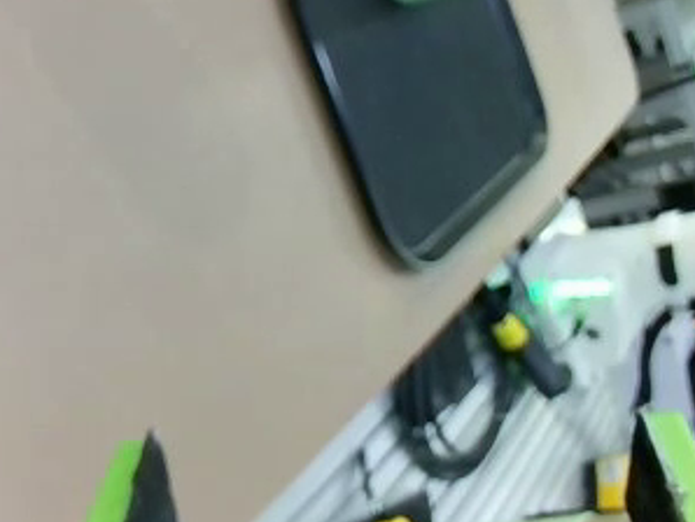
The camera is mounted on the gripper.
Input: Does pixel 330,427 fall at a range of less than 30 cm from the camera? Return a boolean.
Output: False
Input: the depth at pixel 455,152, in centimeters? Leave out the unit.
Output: 68.6
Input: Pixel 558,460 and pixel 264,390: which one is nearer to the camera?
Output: pixel 264,390
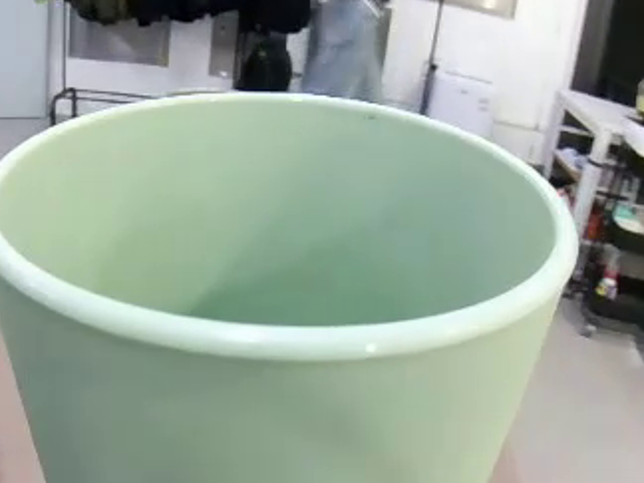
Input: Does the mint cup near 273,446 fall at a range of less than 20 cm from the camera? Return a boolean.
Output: True
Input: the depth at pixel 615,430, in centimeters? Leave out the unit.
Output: 198.1
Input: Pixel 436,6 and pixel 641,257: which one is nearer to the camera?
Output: pixel 641,257
